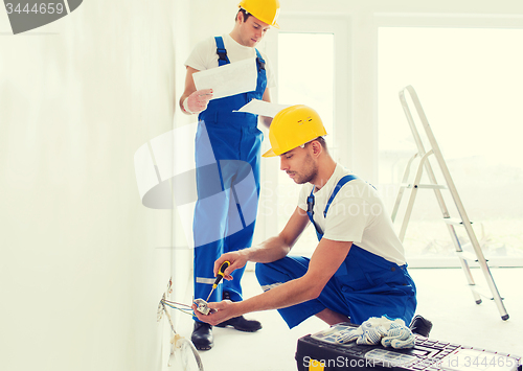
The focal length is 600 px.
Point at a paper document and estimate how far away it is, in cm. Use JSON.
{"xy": [228, 78], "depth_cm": 272.1}
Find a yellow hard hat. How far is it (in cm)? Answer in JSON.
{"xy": [294, 129], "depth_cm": 236.1}
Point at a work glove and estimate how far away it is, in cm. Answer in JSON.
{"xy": [380, 333], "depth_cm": 195.0}
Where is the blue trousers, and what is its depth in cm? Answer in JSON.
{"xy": [348, 288], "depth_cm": 247.2}
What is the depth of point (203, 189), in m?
2.845
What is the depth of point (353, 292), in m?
2.449
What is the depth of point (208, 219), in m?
2.834
